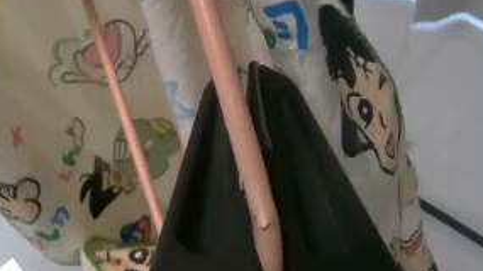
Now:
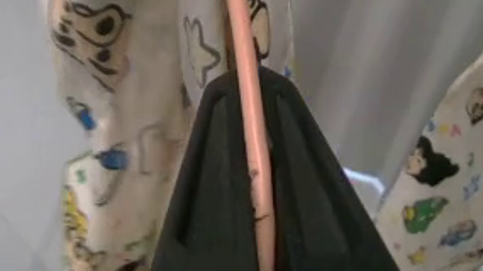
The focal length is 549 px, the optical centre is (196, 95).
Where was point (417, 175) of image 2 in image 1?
out of view
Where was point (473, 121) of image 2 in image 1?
out of view
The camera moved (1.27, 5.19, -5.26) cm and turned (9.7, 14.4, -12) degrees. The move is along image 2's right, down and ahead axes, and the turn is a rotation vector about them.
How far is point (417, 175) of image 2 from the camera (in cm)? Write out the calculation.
Match in image 1: out of view, so can't triangulate
Depth by eye: about 55.2 cm
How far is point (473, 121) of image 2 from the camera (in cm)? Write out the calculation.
Match in image 1: out of view, so can't triangulate
Depth by eye: about 50.8 cm
